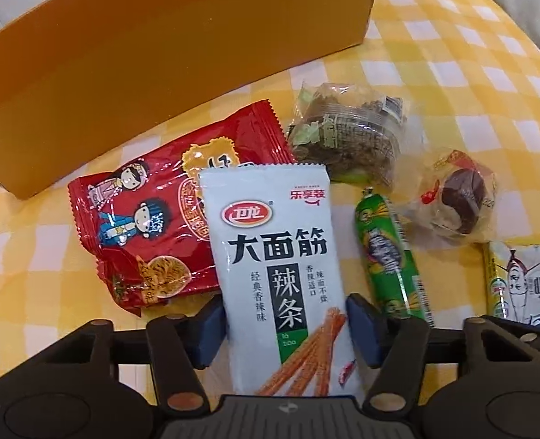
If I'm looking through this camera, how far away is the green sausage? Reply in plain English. From where the picture was taken, the green sausage is about 14.7 cm away.
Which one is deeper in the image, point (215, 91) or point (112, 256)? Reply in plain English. In this photo, of point (112, 256) and point (215, 91), the more distant one is point (215, 91).
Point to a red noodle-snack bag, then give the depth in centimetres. (139, 225), 15.4 cm
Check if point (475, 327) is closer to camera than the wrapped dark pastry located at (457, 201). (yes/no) Yes.
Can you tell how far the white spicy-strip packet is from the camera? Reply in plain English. The white spicy-strip packet is at a depth of 13.5 cm.
